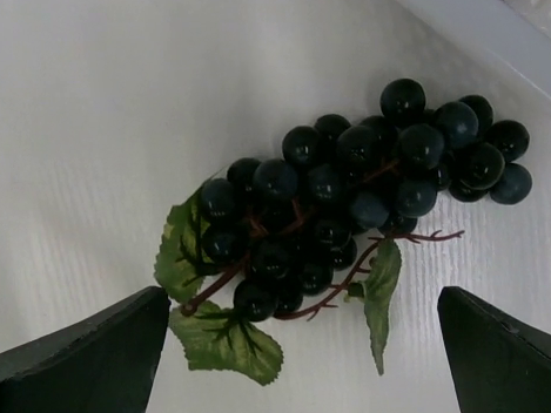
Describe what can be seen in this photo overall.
A bunch of dark, shiny grapes, probably artificial, lies on a pale surface with a reddish-brown stem and green leaves. Two dark gripper fingers reach in from the lower left and lower right corners. A pale edge crosses the top right corner.

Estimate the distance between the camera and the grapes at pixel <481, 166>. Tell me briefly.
17.1 cm from the camera.

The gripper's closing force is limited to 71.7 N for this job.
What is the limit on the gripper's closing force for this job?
The closing force is limited to 71.7 N.

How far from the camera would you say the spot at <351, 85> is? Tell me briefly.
20.5 cm from the camera.

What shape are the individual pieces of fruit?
Round, like small balls

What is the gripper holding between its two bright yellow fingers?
The fingers are dark, and hold nothing

